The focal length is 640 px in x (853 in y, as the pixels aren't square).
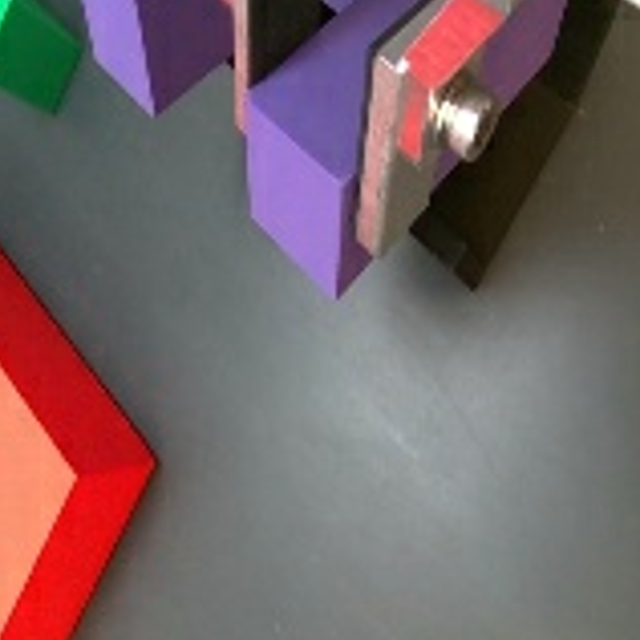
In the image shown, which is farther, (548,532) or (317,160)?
(548,532)

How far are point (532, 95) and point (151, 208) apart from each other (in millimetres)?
161

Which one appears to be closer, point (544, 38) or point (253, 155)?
point (253, 155)

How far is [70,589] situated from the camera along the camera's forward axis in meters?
0.256

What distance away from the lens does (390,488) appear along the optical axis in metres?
0.236

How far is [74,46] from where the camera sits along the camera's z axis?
293 millimetres

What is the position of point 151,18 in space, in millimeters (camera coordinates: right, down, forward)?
(-48, -64, 175)

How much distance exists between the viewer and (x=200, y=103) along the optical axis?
0.273 m

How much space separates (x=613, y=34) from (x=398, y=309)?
0.336 ft

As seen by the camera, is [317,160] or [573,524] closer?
[317,160]

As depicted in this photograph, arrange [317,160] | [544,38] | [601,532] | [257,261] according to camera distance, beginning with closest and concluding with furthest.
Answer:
[317,160]
[544,38]
[601,532]
[257,261]

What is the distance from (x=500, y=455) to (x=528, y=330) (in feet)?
0.112

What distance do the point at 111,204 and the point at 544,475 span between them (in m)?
0.201

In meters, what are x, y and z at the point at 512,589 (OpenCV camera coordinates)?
(0.065, 0.068, 0.221)

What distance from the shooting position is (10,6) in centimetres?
25.6

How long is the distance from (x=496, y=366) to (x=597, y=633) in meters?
0.071

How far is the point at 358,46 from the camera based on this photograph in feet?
0.530

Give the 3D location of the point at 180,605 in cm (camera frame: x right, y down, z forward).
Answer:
(-5.8, 8.9, 26.3)

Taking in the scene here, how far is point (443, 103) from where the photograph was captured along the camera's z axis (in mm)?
119

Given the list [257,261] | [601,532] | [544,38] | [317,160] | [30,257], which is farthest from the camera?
[30,257]

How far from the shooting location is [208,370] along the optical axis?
0.265 m

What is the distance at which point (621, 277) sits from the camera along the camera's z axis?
214 millimetres

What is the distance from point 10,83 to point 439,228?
0.669 ft
